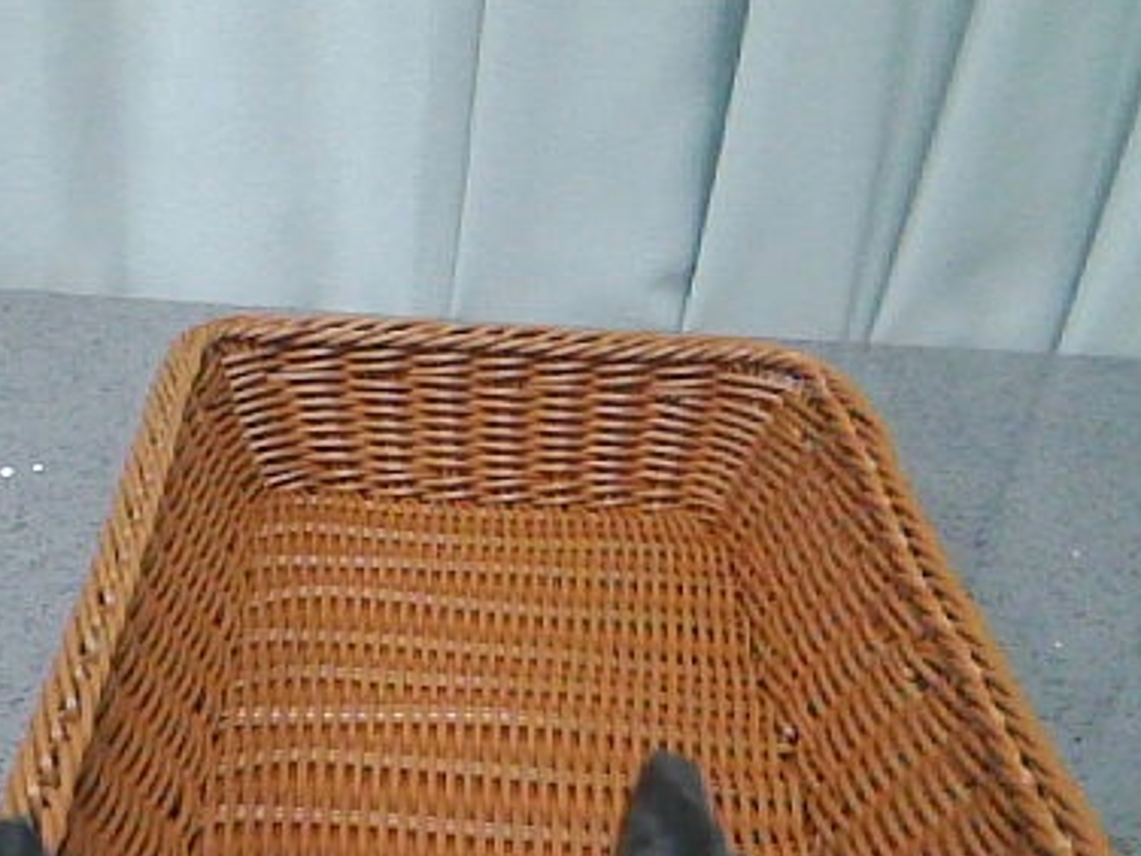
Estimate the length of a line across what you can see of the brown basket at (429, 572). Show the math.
Actual size ≈ 24.3 cm
Opposite edges: (28, 736), (1042, 736)
Apparent size = 1042 - 28 = 1014 px
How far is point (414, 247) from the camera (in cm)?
71.3
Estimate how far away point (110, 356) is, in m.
0.663
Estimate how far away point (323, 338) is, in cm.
53.8
